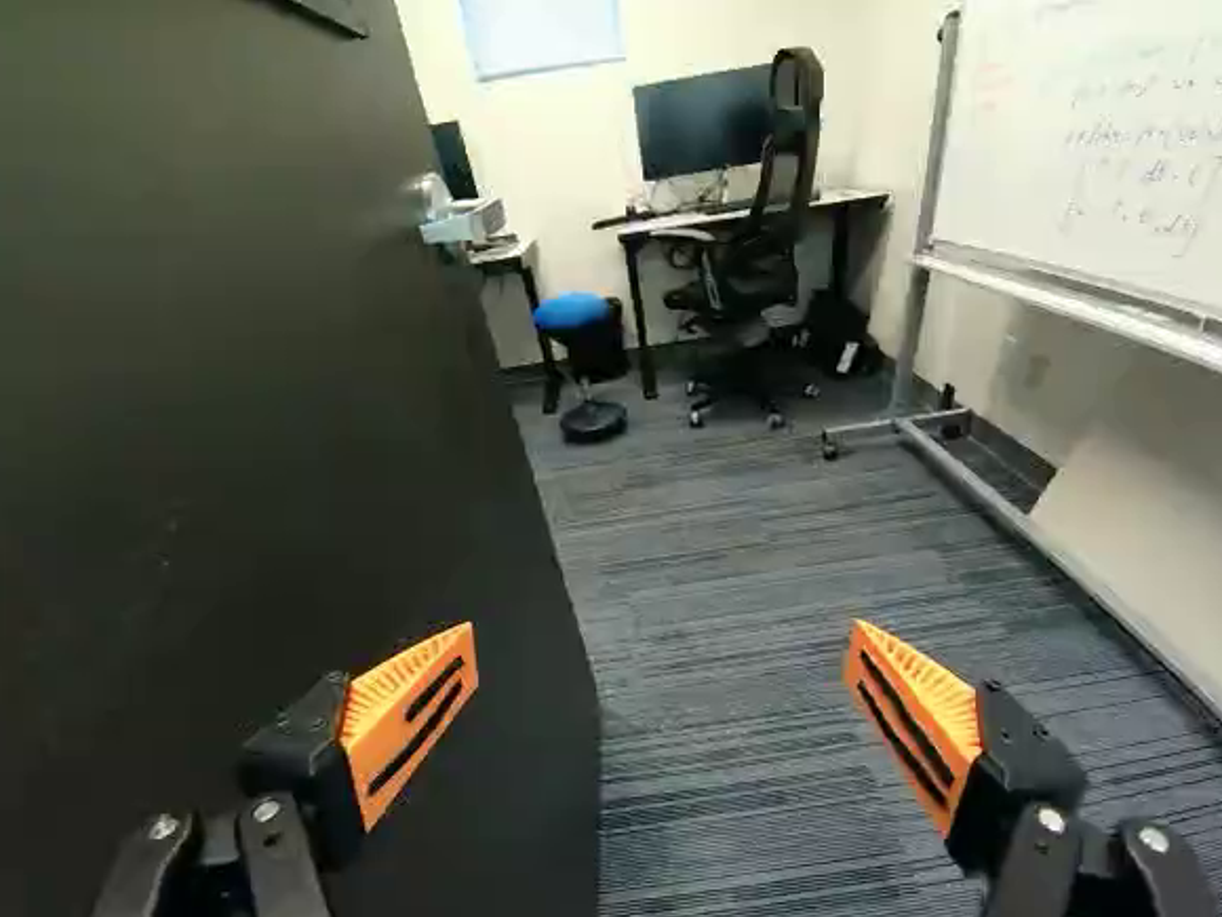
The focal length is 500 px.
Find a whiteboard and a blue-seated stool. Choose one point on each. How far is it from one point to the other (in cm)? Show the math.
Whiteboard: at (1124, 148), depth ≈ 89.3 cm
Blue-seated stool: at (580, 321), depth ≈ 202.1 cm
Gap across the image ≈ 115.4 cm
Depth gap = 202.1 - 89.3 = 112.8 cm
Total distance = √(gap across the image² + depth gap²) = √(115.4² + 112.8²) = 161.4 cm
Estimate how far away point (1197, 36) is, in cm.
72.9
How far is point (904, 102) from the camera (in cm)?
205.1
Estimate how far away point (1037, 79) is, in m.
1.057
